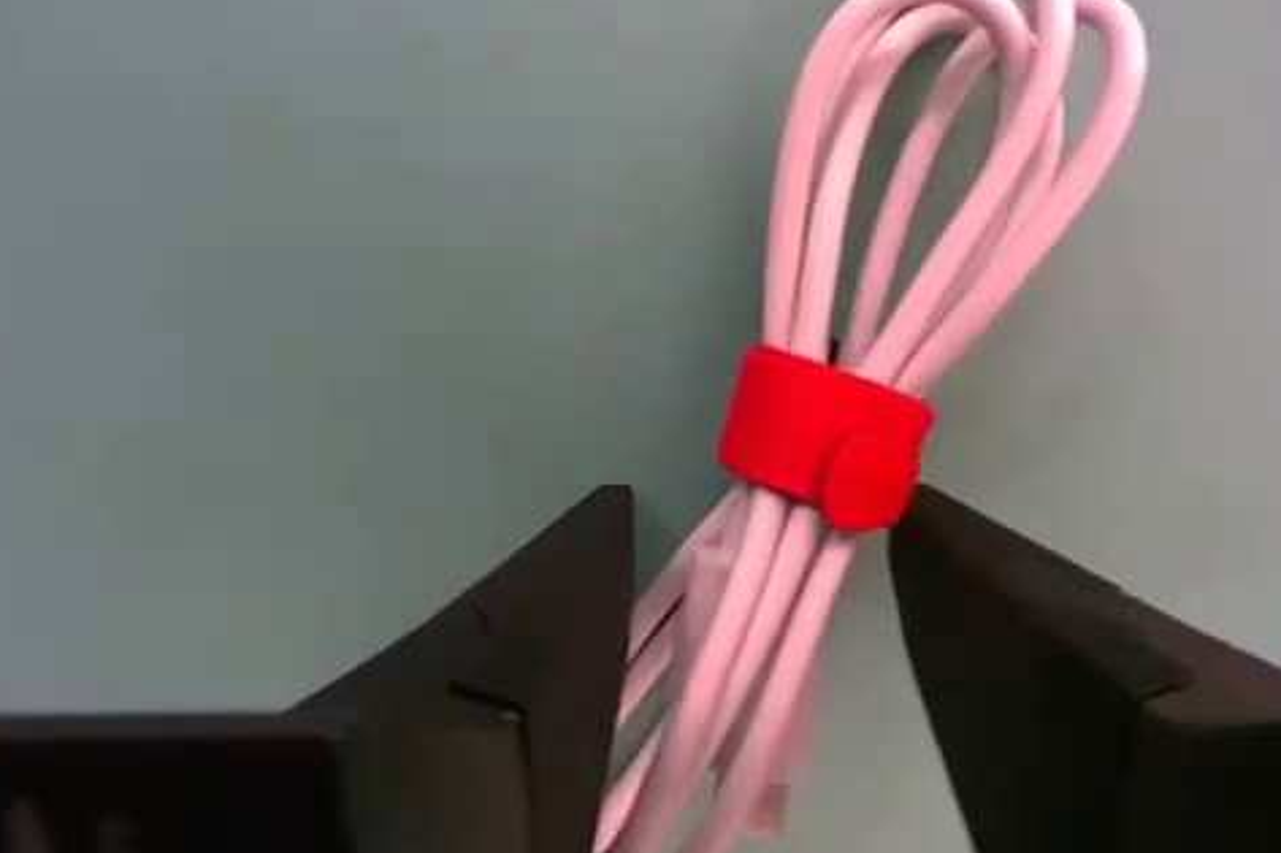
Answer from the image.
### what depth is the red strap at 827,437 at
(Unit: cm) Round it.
8

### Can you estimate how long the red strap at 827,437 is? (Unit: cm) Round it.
2

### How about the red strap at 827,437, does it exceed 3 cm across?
no

